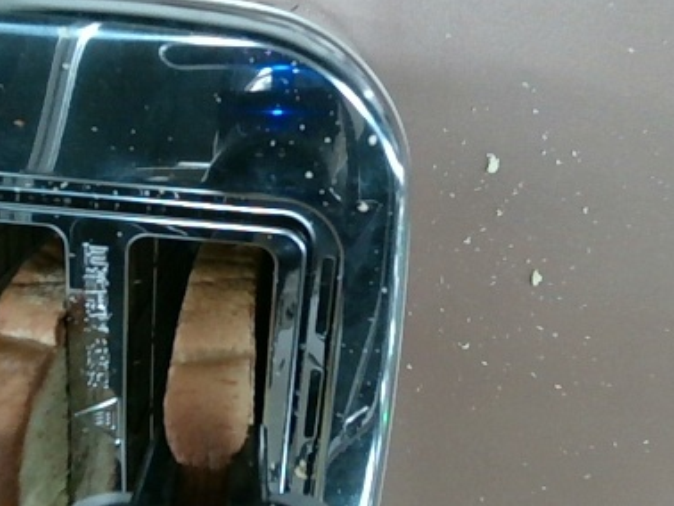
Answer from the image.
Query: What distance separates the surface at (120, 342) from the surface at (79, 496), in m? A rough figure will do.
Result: ~0.05m
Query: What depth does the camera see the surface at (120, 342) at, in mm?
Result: 172mm.
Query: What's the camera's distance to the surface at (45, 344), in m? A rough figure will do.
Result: Approximately 0.16m.
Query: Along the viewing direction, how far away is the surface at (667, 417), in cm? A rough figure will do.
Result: Around 40cm.
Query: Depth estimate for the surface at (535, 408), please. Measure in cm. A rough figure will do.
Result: The surface at (535, 408) sits about 40cm away.
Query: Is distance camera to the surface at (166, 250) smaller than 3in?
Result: nope
